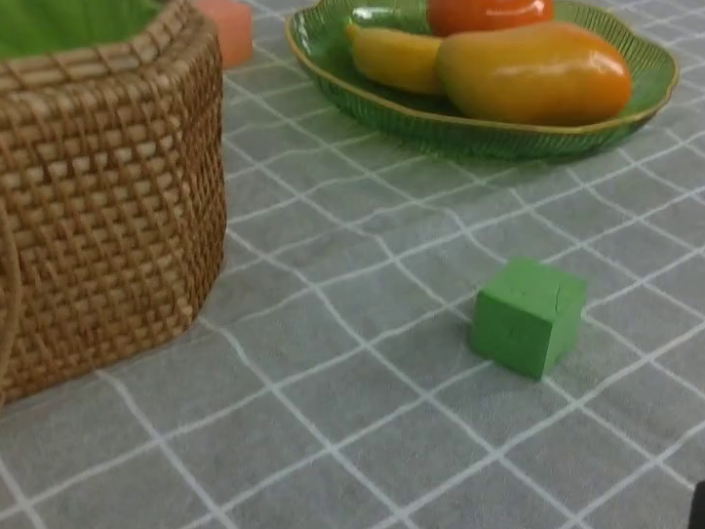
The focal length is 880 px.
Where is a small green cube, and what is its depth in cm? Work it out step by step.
Pixel: (528, 305)
Opposite edges: (507, 367), (547, 265)
Apparent size = sqrt((547 - 507)^2 + (367 - 265)^2) = 110 px
Physical size: about 5.0 cm
Depth = focal length * physical size / apparent size = 880 * 5.0 / 110 = 40.0 cm
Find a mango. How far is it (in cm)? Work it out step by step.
Pixel: (541, 73)
Opposite edges: (438, 74), (629, 74)
Apparent size = 629 - 438 = 191 px
Physical size: about 11.7 cm
Depth = focal length * physical size / apparent size = 880 * 11.7 / 191 = 53.9 cm
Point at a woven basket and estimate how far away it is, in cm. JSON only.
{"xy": [4, 212], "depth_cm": 28.2}
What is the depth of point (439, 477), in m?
0.331
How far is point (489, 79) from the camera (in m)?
0.523
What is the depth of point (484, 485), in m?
0.330
